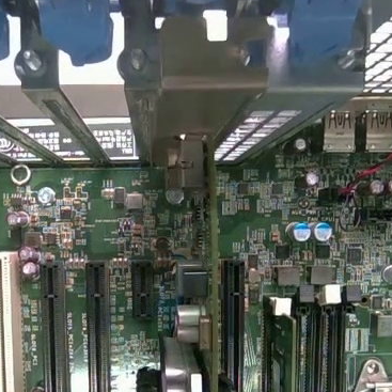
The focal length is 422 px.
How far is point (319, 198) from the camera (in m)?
0.190
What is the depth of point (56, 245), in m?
0.192
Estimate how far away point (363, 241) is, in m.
0.193
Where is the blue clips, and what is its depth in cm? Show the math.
Position in the image: (72, 28)
Edge pixels: (42, 28), (112, 28)
Apparent size = 112 − 42 = 70 px
True size ≈ 1.2 cm
Distance = focal length × true size / apparent size = 422 × 1.2 / 70 = 7.2 cm
